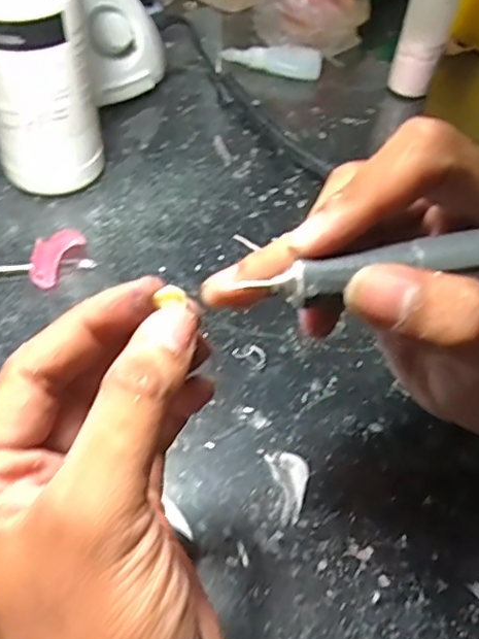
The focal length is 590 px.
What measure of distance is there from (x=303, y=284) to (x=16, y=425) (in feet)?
0.31

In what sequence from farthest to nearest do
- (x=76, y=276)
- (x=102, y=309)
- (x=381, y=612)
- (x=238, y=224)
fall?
(x=238, y=224)
(x=76, y=276)
(x=381, y=612)
(x=102, y=309)

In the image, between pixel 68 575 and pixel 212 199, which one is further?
pixel 212 199

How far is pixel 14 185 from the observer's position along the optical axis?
0.40 m

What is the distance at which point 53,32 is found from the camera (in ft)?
1.05

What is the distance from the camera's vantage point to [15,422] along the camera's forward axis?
172 millimetres

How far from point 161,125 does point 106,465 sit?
14.93 inches

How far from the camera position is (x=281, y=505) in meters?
0.27

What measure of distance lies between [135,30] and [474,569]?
43.1cm

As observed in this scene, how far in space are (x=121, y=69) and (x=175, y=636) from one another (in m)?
0.43

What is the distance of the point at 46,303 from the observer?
33.9cm

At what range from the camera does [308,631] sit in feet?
0.78

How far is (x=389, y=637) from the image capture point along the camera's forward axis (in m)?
0.24

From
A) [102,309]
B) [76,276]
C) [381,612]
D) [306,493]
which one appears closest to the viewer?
[102,309]

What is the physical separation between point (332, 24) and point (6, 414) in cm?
50.2

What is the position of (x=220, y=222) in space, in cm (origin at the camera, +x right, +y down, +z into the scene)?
(-1.3, -6.6, 39.6)

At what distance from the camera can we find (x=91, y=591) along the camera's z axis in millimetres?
136

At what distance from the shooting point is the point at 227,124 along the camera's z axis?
479 mm

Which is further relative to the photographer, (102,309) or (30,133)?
(30,133)

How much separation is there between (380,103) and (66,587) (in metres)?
0.50

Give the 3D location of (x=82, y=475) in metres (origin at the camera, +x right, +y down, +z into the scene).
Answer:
(-0.039, 0.039, 0.145)

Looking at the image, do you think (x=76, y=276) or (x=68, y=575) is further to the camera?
(x=76, y=276)

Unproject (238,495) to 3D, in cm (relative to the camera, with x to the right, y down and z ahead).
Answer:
(-0.1, 8.1, 27.2)
